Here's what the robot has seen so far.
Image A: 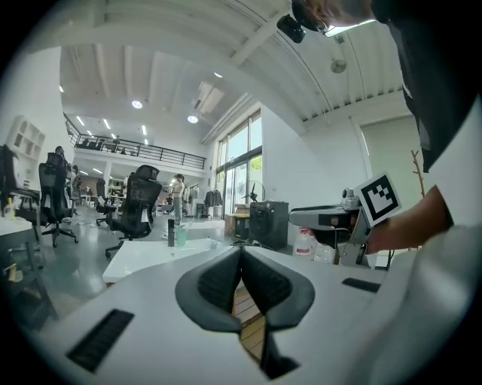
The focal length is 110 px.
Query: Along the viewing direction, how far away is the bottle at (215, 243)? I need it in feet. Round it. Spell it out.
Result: Two feet.
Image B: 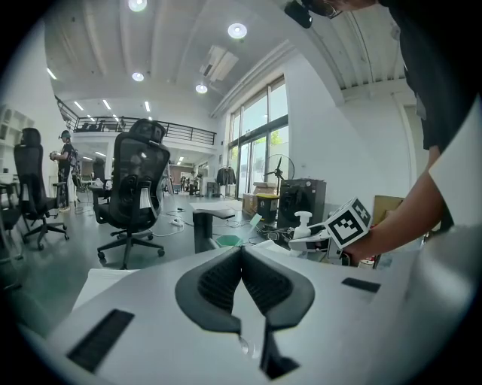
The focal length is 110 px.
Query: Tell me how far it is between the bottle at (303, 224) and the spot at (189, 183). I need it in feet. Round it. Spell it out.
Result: Twenty-two feet.
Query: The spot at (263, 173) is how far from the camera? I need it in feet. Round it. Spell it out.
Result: Twelve feet.
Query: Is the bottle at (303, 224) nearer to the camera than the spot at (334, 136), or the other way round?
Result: The bottle at (303, 224).
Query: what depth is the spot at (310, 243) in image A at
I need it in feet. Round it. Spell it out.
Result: Five feet.
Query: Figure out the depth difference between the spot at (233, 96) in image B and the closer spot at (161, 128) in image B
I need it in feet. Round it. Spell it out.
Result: Twelve feet.
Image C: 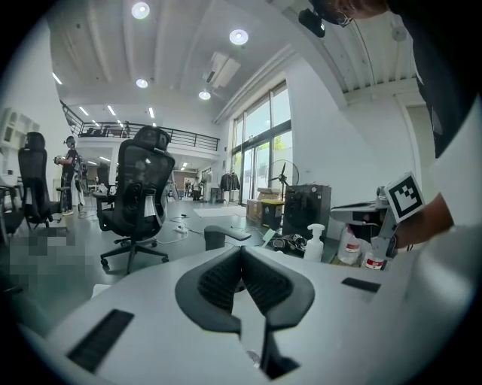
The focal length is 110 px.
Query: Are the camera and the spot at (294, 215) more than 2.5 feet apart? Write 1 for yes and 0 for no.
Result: 1
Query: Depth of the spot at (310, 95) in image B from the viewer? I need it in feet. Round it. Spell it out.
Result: Seven feet.
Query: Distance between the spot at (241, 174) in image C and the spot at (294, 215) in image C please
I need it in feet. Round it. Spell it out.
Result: Twelve feet.
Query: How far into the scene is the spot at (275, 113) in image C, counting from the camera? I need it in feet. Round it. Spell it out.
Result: Eleven feet.
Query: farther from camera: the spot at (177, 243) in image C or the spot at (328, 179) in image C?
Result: The spot at (328, 179) in image C.
